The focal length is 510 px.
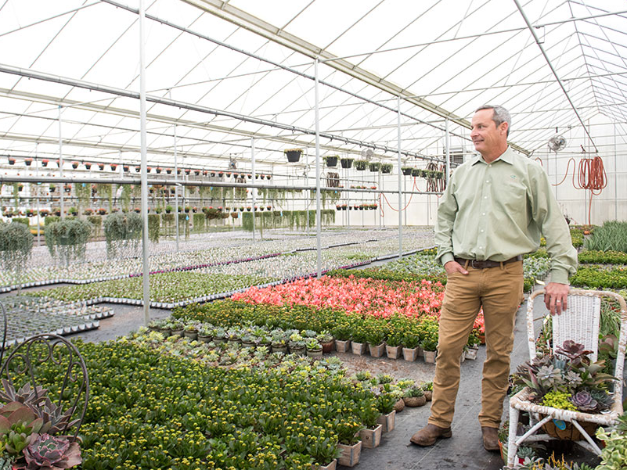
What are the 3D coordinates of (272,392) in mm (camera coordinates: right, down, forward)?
(-279, 1075, 3453)

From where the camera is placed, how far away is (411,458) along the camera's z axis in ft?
9.44

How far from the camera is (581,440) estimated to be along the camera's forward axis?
2388mm

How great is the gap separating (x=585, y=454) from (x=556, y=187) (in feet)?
85.4

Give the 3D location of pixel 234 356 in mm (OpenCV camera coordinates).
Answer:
(-729, 1115, 4649)

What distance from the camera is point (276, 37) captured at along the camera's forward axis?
28.3ft

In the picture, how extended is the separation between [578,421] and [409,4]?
780 cm

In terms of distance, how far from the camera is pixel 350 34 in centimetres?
910

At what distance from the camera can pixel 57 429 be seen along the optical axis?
228 cm

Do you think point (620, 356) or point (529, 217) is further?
point (529, 217)

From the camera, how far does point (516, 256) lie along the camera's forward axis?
2750 mm

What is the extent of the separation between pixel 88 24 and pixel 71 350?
27.5ft

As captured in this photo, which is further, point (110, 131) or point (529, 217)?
point (110, 131)

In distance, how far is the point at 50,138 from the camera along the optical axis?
15.4 meters

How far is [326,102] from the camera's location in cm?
1445

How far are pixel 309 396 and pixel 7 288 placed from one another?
7.43m

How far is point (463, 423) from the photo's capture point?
332 centimetres

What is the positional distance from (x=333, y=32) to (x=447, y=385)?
296 inches

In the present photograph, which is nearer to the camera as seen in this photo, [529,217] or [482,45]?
[529,217]

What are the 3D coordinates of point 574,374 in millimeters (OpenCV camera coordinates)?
(1127, 607, 2255)

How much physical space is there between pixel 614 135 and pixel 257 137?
19179 mm

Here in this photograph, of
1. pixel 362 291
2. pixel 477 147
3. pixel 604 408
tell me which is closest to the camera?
pixel 604 408

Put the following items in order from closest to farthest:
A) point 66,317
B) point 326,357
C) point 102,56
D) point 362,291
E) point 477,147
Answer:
point 477,147 → point 326,357 → point 66,317 → point 362,291 → point 102,56
